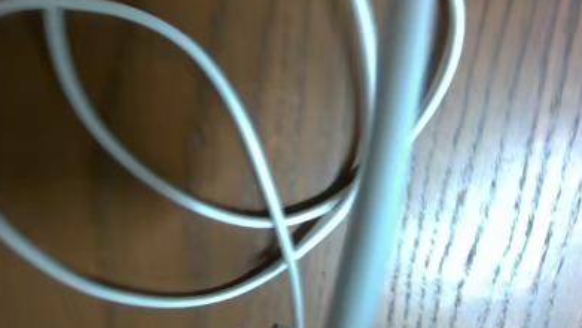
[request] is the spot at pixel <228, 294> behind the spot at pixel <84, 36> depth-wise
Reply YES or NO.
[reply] YES
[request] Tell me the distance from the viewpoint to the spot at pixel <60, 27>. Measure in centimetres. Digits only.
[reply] 12.2
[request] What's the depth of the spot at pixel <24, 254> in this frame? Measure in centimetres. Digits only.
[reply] 13.9
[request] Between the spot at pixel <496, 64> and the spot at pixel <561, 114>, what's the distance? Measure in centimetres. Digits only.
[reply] 2.2
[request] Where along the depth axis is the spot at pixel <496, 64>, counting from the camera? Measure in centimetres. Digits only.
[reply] 12.9
